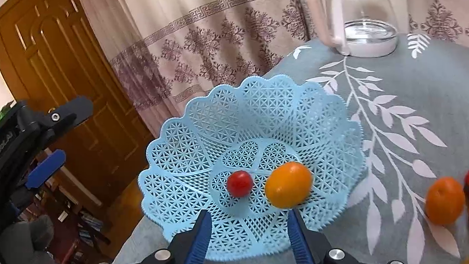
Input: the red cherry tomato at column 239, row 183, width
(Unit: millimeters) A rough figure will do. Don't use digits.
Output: twenty-six millimetres
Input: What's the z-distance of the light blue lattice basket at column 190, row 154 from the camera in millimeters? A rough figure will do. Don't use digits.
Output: two hundred fifty-one millimetres
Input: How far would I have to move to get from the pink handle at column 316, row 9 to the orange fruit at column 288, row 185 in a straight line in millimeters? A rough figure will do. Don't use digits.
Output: three hundred one millimetres
